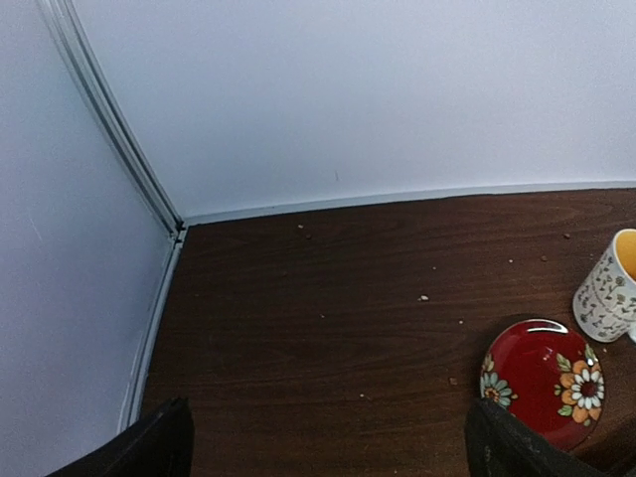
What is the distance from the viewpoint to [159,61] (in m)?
0.362

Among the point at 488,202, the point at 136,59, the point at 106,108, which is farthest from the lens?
the point at 488,202

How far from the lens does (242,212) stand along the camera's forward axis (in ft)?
1.815

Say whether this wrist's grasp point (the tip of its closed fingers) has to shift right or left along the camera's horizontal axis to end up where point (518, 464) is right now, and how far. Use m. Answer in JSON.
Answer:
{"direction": "right", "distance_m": 0.045}

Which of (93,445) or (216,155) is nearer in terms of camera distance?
(93,445)

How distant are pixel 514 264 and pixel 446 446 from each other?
0.839ft

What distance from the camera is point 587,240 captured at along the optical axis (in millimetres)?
407

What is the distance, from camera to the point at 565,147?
0.448 m

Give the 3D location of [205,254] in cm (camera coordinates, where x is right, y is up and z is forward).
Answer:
(-19.0, -1.0, 50.1)

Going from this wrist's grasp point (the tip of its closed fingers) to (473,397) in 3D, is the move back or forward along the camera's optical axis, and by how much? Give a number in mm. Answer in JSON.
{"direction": "forward", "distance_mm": 216}

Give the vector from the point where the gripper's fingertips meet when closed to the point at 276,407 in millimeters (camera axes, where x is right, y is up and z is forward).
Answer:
(-55, -122, 242)

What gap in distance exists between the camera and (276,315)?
41.3 cm

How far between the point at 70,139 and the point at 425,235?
50.9 centimetres

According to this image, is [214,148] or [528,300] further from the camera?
[214,148]

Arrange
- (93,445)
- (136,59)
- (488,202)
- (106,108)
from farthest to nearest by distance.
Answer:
1. (488,202)
2. (106,108)
3. (136,59)
4. (93,445)

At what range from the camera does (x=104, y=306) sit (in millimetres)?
382

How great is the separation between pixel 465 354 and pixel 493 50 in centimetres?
38.4

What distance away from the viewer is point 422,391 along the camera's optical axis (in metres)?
0.326

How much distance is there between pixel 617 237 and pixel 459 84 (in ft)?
0.915

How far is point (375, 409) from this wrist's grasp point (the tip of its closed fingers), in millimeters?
260

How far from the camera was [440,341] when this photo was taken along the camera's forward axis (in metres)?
0.359

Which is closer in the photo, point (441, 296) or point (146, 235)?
point (441, 296)

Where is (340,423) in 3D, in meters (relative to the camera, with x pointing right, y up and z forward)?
(0.015, -0.183, 0.316)

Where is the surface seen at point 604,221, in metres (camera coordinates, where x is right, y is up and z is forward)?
(0.466, 0.046, 0.425)

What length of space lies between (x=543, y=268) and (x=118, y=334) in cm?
59.9

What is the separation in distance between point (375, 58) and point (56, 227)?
1.456 feet

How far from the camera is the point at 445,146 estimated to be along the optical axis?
46.9 centimetres
